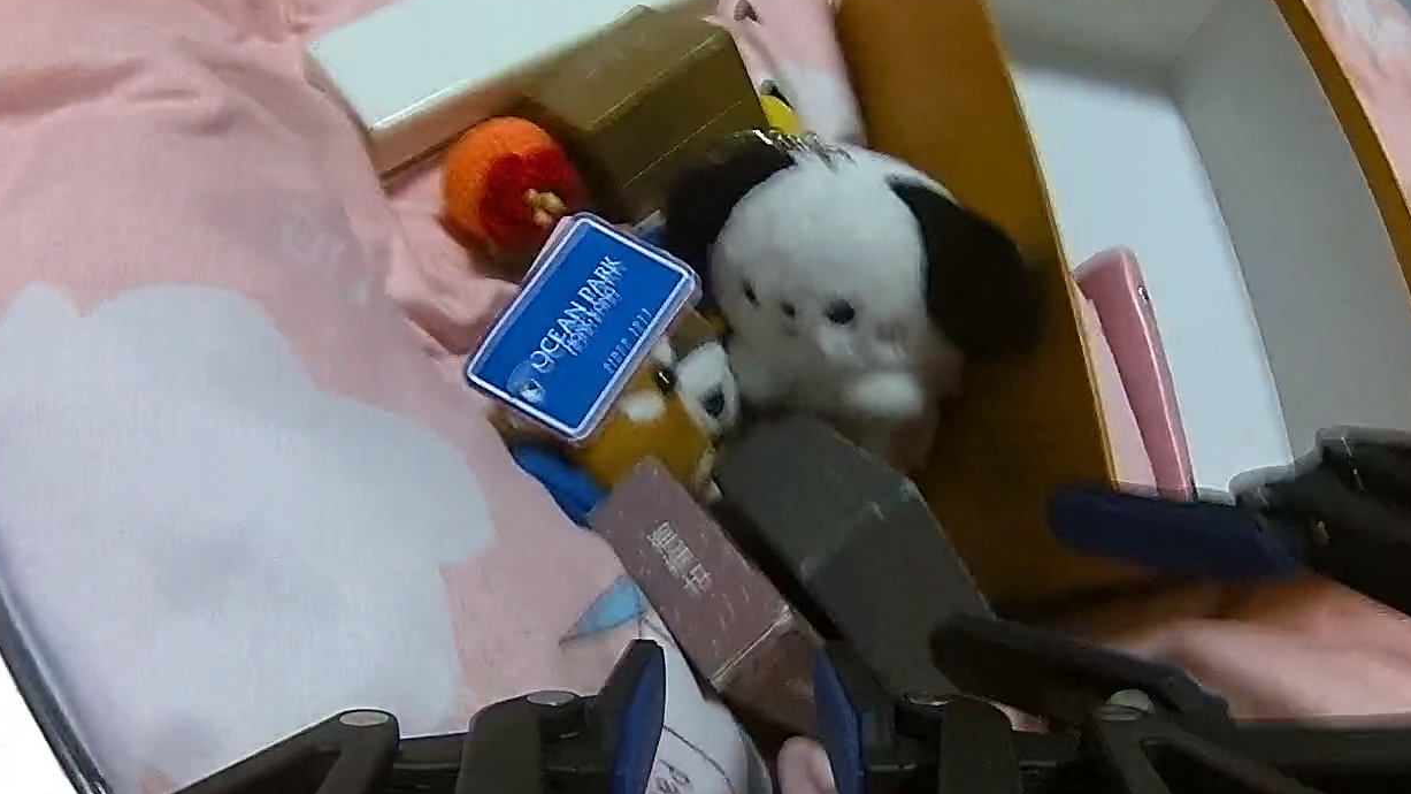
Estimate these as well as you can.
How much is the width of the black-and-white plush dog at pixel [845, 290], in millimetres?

101 millimetres or so.

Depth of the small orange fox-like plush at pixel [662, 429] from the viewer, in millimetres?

I'd say 225 millimetres.

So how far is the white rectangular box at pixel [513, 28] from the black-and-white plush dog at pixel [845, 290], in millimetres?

My estimate is 163 millimetres.

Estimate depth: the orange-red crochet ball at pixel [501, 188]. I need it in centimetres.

The camera is 24.1 centimetres from the orange-red crochet ball at pixel [501, 188].

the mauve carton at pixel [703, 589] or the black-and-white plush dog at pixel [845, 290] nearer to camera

The mauve carton is closest.

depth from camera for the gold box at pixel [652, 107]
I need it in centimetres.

The camera is 25.0 centimetres from the gold box at pixel [652, 107].

